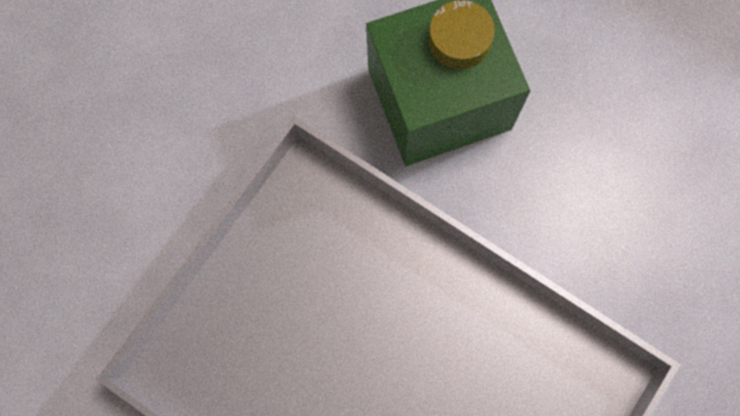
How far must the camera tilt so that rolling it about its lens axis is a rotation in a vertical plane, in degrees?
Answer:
74 degrees
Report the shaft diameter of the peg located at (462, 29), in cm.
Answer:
3 cm
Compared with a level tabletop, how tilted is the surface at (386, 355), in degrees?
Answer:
0 degrees
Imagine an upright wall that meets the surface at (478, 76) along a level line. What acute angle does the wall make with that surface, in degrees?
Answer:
90 degrees
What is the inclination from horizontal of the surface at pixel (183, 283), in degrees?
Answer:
87 degrees
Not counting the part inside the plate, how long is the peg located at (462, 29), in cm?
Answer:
1 cm
